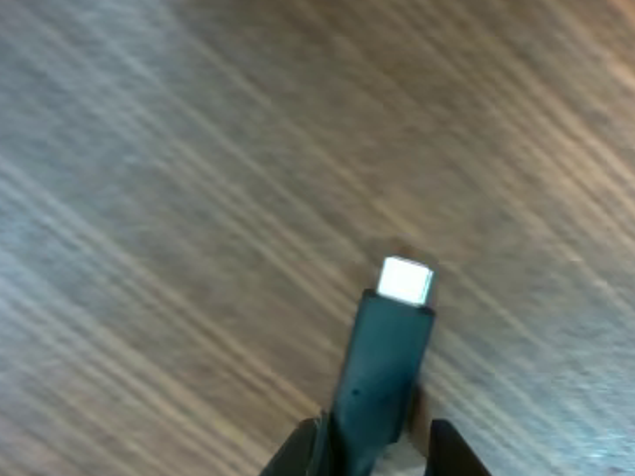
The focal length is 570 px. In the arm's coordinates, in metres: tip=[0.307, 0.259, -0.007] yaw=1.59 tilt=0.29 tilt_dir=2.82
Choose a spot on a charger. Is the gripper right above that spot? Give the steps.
Charger: at (387, 361)
Spot straight below the gripper: (375, 439)
Gap right in the image ≈ 0.001 m
Gap up in the image ≈ 0.014 m
Image right, in the arm's axes = (cos(yaw), sin(yaw)) = (cos(1.59), sin(1.59)) = (-0.019, 1.000)
Image up, in the arm's axes = (-sin(yaw), cos(yaw)) = (-1.000, -0.019)
Move = gap right * image right + gap up * image up = 0.001 * (-0.019, 1.000) + 0.014 * (-1.000, -0.019) = (-0.014, 0.001) m
Target = tip + move = (0.307, 0.259) + (-0.014, 0.001) = (0.293, 0.260) m
Distance to move = sqrt((-0.014)^2 + 0.001^2) = 0.014 m
Lined up (within 0.02 m)? 0.014 < 0.02, so yes
